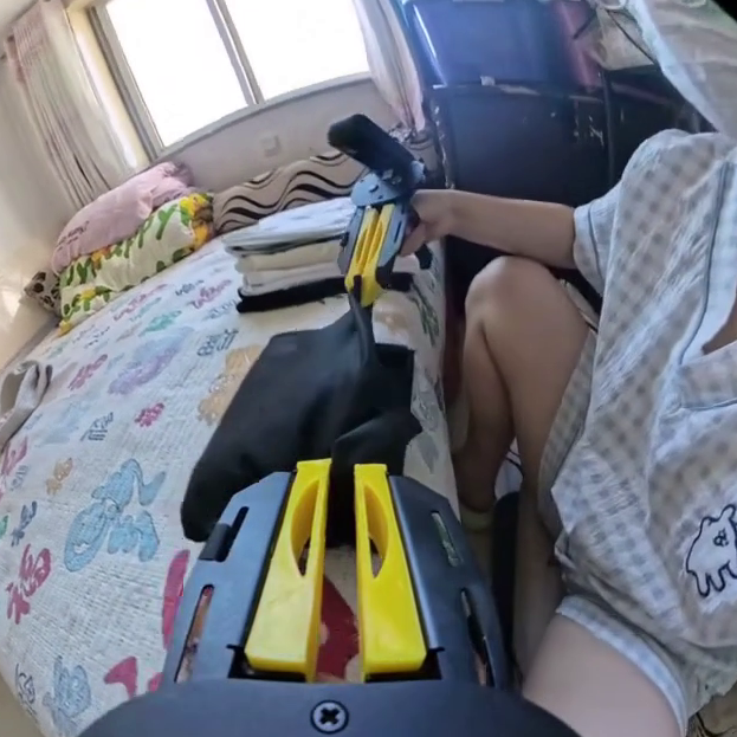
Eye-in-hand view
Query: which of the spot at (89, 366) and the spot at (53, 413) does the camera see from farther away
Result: the spot at (89, 366)
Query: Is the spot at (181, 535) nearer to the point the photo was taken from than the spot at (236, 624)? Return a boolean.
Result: false
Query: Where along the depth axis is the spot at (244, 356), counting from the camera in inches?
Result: approx. 18.2 in
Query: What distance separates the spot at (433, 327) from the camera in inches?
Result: approx. 22.7 in
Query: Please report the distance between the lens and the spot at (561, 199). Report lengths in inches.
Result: approx. 34.1 in
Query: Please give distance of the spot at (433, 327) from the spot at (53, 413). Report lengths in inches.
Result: approx. 31.9 in
